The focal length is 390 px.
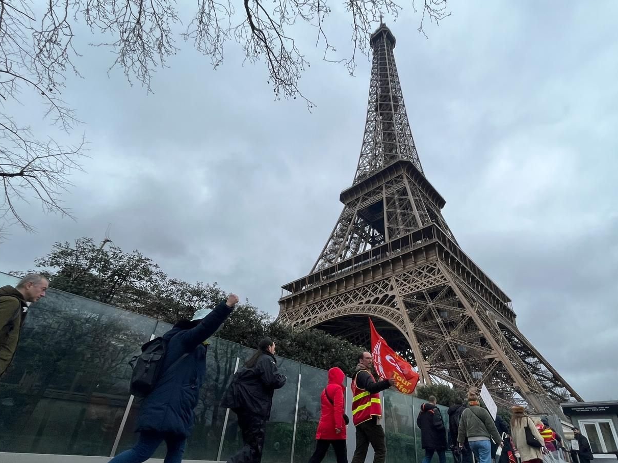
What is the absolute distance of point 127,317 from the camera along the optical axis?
6592 millimetres

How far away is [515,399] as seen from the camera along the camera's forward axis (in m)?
17.4

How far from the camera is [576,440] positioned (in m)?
9.62

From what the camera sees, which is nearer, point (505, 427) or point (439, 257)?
point (505, 427)

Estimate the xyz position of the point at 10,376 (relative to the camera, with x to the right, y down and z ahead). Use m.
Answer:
(-3.81, 1.89, 5.27)

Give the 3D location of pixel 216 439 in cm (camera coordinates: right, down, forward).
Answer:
(-166, 379, 700)

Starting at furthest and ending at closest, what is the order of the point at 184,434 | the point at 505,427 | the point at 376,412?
1. the point at 505,427
2. the point at 376,412
3. the point at 184,434

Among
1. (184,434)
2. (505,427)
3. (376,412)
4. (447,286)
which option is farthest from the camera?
(447,286)

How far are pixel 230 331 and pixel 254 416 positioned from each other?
34.9 feet

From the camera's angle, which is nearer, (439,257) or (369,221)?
(439,257)

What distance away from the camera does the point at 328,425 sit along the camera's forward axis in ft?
14.1

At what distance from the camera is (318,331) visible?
681 inches

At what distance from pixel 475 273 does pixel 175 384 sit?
28.7m

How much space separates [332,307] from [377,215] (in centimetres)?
1316

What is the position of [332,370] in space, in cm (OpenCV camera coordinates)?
(30, 169, 457)

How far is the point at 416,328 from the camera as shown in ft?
65.4

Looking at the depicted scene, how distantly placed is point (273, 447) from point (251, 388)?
15.3 feet

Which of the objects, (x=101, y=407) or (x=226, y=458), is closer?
(x=101, y=407)

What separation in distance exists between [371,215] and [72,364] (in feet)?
107

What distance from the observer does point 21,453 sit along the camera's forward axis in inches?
202

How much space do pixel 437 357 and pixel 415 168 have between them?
19154 millimetres

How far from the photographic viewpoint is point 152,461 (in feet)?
20.1

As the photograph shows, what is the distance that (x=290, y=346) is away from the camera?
14.9m
